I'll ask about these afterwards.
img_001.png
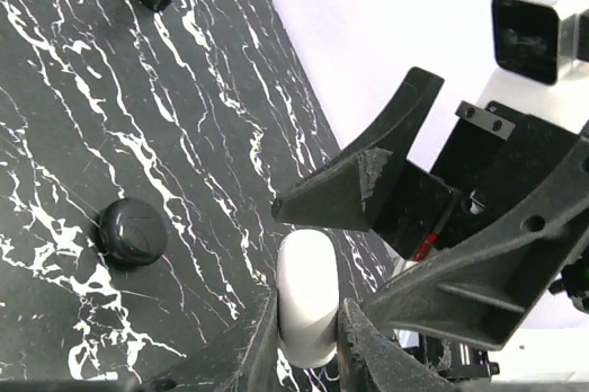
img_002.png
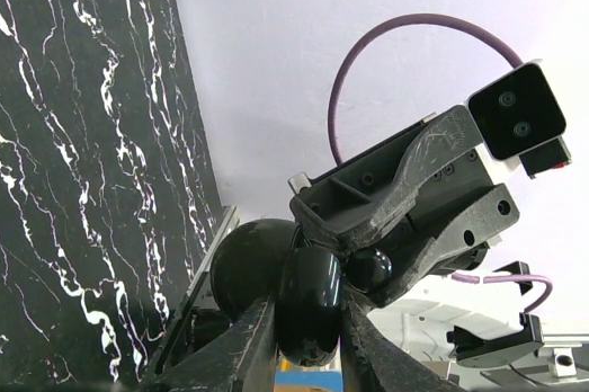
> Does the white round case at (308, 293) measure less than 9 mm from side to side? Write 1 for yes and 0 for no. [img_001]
0
